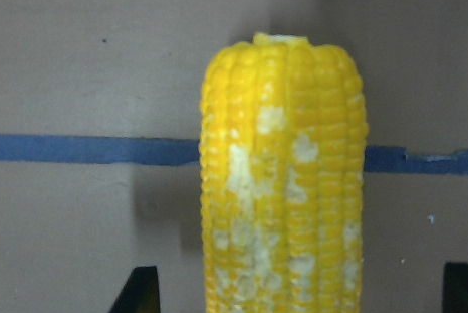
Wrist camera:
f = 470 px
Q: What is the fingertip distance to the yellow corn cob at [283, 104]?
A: 7.1 cm.
